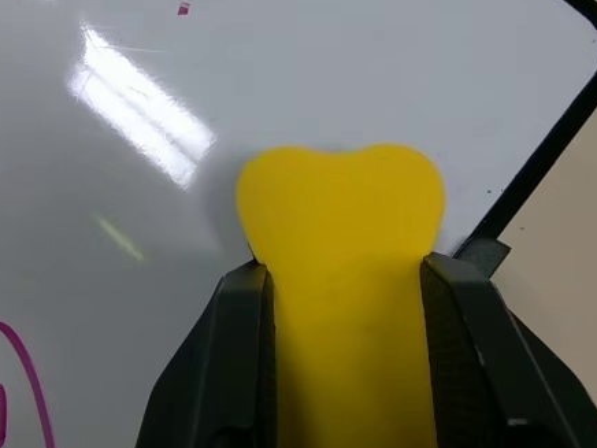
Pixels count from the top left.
From the camera, the spot at pixel (214, 56) is more distant than the eraser at (341, 296) by 0.02 m.
Comparing how far the spot at pixel (403, 339) and the spot at pixel (256, 100) are from the camera, the nearer is the spot at pixel (403, 339).
The distance of the eraser at (341, 296) from the spot at pixel (523, 78) is about 0.06 m.
Measured from the camera, the spot at pixel (286, 13) is 0.12 m away.
The actual distance between the spot at pixel (403, 339) and the spot at pixel (286, 13) is close to 0.07 m.
